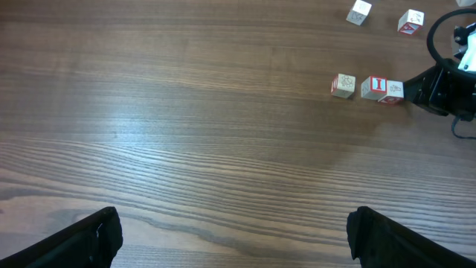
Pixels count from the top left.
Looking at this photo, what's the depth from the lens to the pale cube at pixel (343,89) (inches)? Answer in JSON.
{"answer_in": 16.1}
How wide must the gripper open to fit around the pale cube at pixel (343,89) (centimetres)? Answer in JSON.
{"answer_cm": 3.5}
